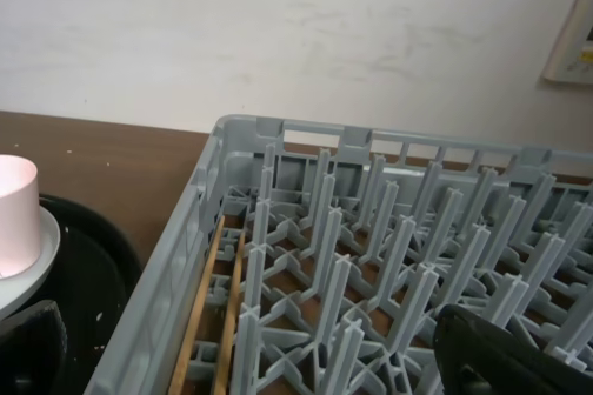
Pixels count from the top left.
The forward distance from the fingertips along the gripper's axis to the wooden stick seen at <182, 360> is 10.5 cm.
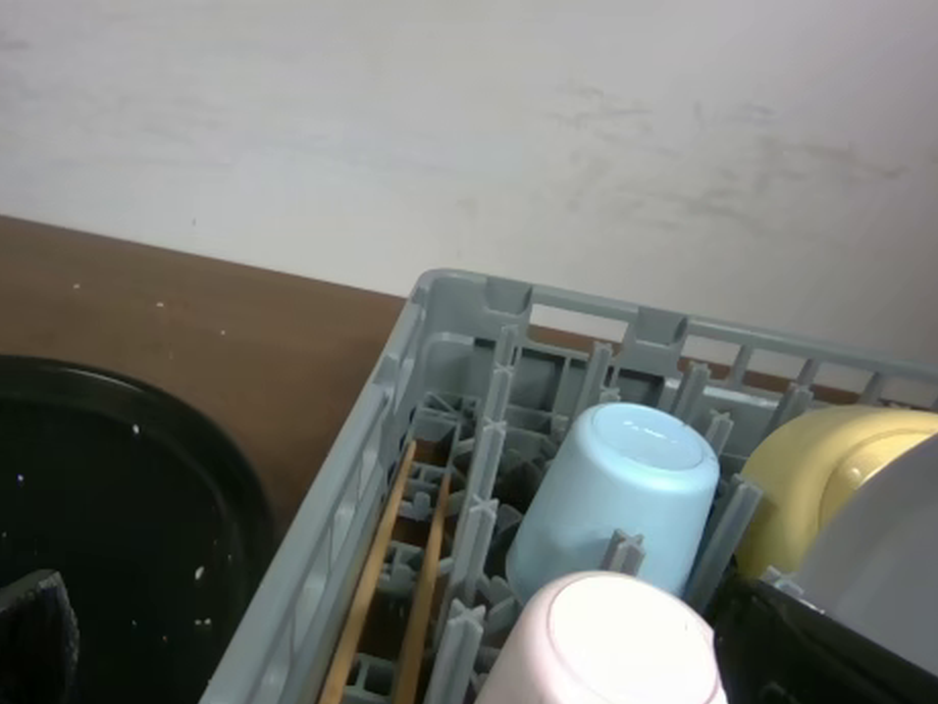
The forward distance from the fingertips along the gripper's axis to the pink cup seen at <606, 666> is 4.9 cm.
